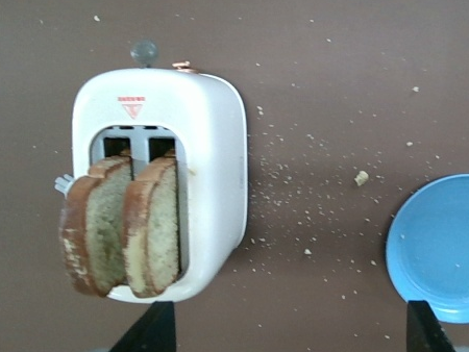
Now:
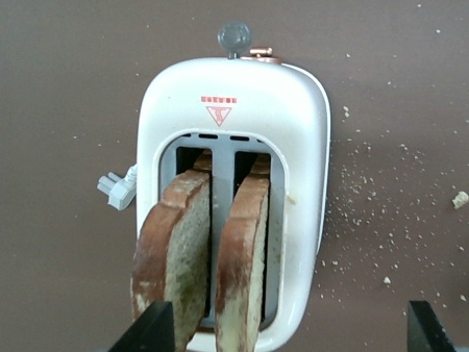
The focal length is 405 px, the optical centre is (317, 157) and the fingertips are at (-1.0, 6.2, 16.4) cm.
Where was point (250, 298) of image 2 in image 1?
[151, 239]
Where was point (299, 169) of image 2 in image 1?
[197, 147]
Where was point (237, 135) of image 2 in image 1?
[148, 125]
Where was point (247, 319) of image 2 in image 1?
[149, 254]
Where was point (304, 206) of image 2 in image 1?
[205, 177]
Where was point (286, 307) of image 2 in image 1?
[196, 259]
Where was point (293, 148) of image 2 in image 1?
[191, 131]
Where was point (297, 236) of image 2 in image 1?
[201, 201]
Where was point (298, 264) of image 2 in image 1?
[204, 223]
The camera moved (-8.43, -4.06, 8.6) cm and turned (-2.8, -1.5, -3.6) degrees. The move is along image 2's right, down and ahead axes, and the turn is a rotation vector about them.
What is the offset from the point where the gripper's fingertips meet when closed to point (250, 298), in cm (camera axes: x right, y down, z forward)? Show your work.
Match in image 1: (151, 239)
Lens distortion: small
Corrected for the turn = (151, 239) rotated by (2.8, 1.5, 3.6) degrees = (160, 208)
Disparity in x = 160 − 250 = -90 px
Pixels from centre = 160 − 317 = -157 px
Depth = (focal length × move right − pixels from centre × move ahead) / disparity = (405 × (-8.43) − (-157) × 8.6) / (-90) = (-3414.15 − (-1350.2)) / (-90) = -2063.95 / (-90) = 22.9 cm
Right of the camera = (x − centre x) × depth / focal length = (250 − 317) × 22.9 / 405 = -3.8 cm
Down from the camera = (y − centre y) × depth / focal length = (298 − 157) × 22.9 / 405 = 8.0 cm
From the fingertips = (right, down, depth) − fingertips = (-3.8, 8.0, 22.9) − (-1.0, 6.2, 16.4) = (-2.8, 1.8, 6.5) cm
Would closing now pinch that exact spot? no
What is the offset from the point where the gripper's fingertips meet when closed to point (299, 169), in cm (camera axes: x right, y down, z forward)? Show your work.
Match in image 1: (197, 147)
Lens distortion: small
Corrected for the turn = (197, 147) rotated by (2.8, 1.5, 3.6) degrees = (210, 120)
Disparity in x = 210 − 299 = -89 px
Pixels from centre = 210 − 317 = -107 px
Depth = (focal length × move right − pixels from centre × move ahead) / disparity = (405 × (-8.43) − (-107) × 8.6) / (-89) = (-3414.15 − (-920.2)) / (-89) = -2493.95 / (-89) = 28.0 cm
Right of the camera = (x − centre x) × depth / focal length = (299 − 317) × 28.0 / 405 = -1.2 cm
Down from the camera = (y − centre y) × depth / focal length = (169 − 157) × 28.0 / 405 = 0.8 cm
From the fingertips = (right, down, depth) − fingertips = (-1.2, 0.8, 28.0) − (-1.0, 6.2, 16.4) = (-0.2, -5.4, 11.6) cm
Would closing now pinch that exact spot? no
